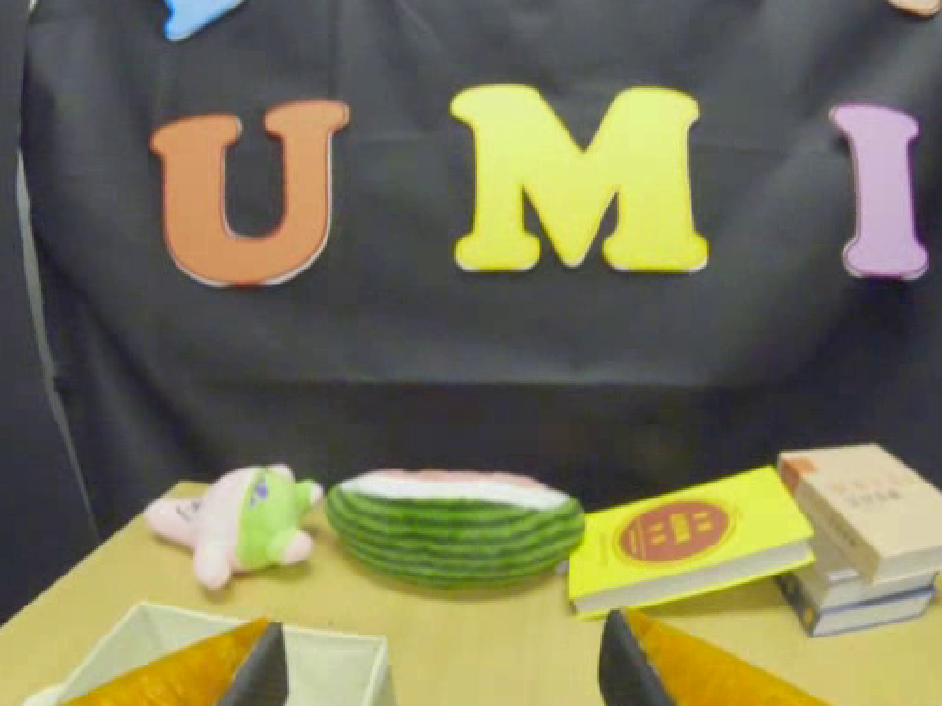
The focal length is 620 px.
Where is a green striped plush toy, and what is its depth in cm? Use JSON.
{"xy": [456, 532], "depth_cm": 64.3}
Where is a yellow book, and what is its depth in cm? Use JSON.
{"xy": [672, 545], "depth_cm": 64.3}
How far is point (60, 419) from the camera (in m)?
1.020
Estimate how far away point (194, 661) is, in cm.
12.1
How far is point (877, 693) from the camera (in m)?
0.423
